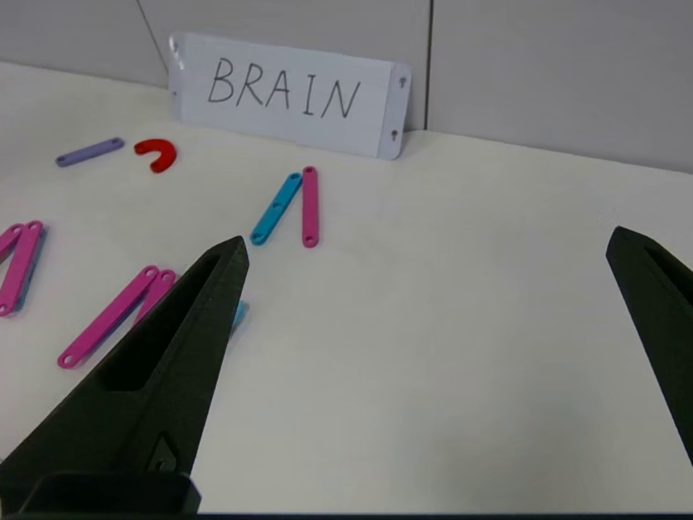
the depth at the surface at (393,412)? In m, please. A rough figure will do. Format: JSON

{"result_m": 0.41}

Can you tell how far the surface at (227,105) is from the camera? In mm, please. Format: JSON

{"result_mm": 670}

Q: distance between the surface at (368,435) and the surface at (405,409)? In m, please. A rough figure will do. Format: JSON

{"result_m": 0.04}

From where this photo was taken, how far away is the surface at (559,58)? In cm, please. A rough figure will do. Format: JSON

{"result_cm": 51}

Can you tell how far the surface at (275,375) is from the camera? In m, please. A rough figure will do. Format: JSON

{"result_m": 0.45}

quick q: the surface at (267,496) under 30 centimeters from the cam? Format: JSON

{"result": false}

